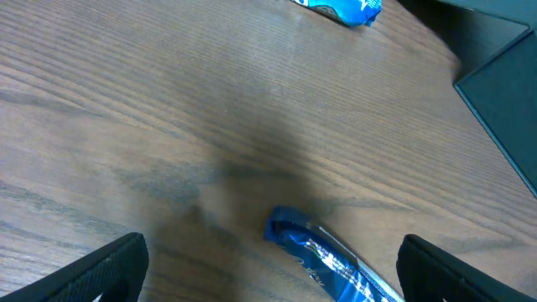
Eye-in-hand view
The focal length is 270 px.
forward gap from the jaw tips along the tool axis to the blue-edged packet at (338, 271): 5.7 cm
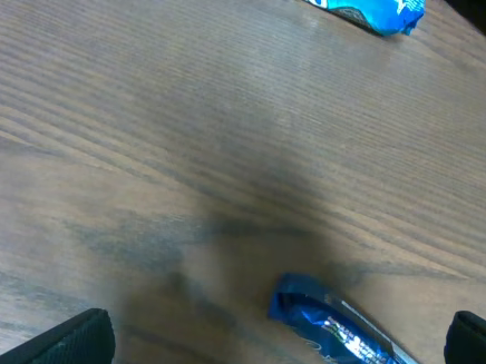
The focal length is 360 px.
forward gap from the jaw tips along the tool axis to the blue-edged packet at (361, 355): 5.8 cm
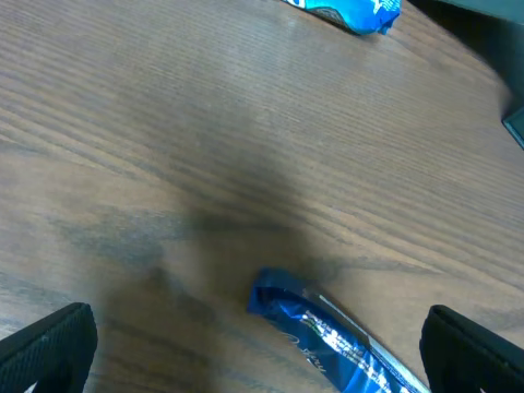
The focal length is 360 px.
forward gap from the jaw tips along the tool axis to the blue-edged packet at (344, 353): 5.7 cm
